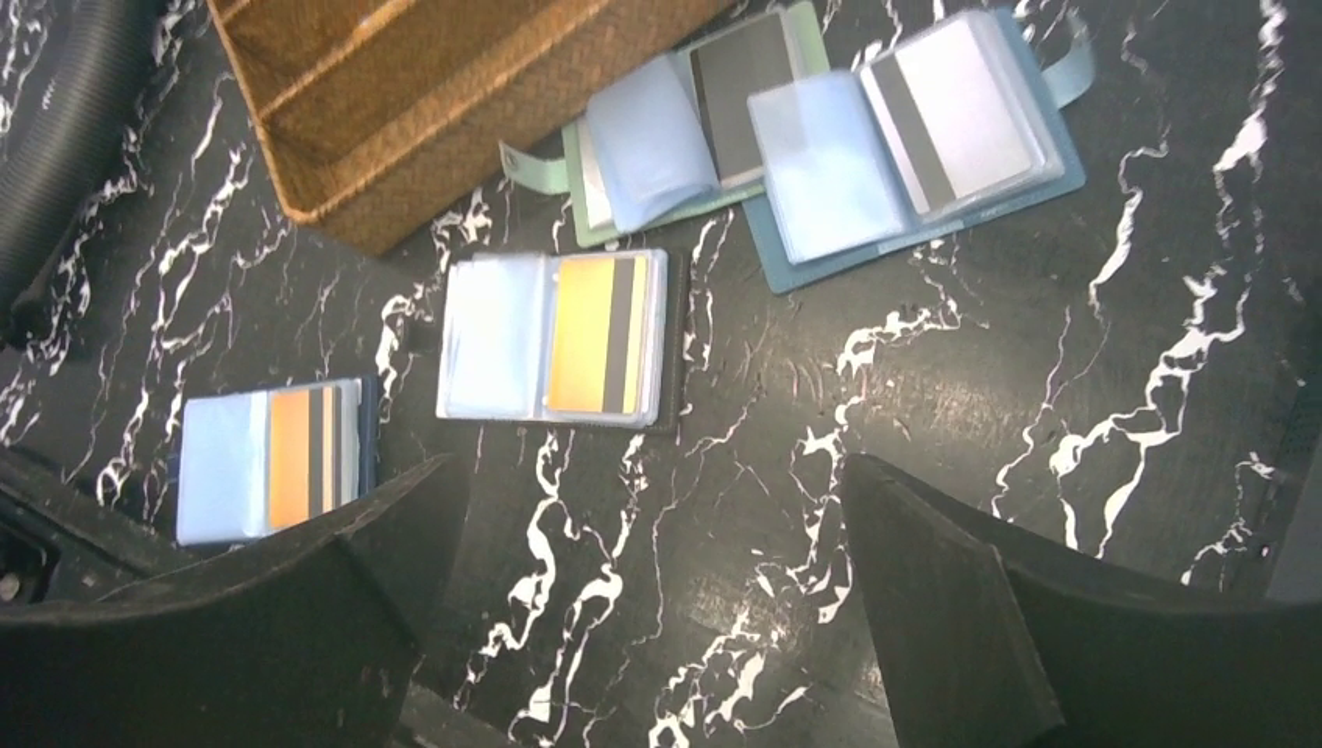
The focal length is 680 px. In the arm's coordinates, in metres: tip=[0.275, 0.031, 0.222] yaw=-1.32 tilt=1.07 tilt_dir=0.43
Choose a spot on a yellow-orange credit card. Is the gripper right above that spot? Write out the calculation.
Yellow-orange credit card: pixel (604, 281)
Where the gripper would land: (780, 483)
Gap right in the image ≈ -0.091 m
Gap up in the image ≈ 0.112 m
Image right, in the arm's axes = (cos(yaw), sin(yaw)) = (cos(-1.32), sin(-1.32)) = (0.248, -0.969)
Image up, in the arm's axes = (-sin(yaw), cos(yaw)) = (0.969, 0.248)
Move = gap right × image right + gap up × image up = -0.091 × (0.248, -0.969) + 0.112 × (0.969, 0.248) = (0.086, 0.116) m
Target = tip + move = (0.275, 0.031) + (0.086, 0.116) = (0.361, 0.147) m
Length of the move = √(0.086² + 0.116²) = 0.144 m
Lined up (within 0.02 m)? 0.144 ≥ 0.02, so no
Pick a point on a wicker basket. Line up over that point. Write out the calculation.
Wicker basket: pixel (392, 84)
Where the gripper would land: (780, 483)
Gap right in the image ≈ -0.232 m
Gap up in the image ≈ 0.254 m
Image right, in the arm's axes = (cos(yaw), sin(yaw)) = (cos(-1.32), sin(-1.32)) = (0.248, -0.969)
Image up, in the arm's axes = (-sin(yaw), cos(yaw)) = (0.969, 0.248)
Move = gap right × image right + gap up × image up = -0.232 × (0.248, -0.969) + 0.254 × (0.969, 0.248) = (0.189, 0.288) m
Target = tip + move = (0.275, 0.031) + (0.189, 0.288) = (0.464, 0.319) m
Length of the move = √(0.189² + 0.288²) = 0.344 m
Lined up already (within 0.02 m)? 0.344 ≥ 0.02, so no
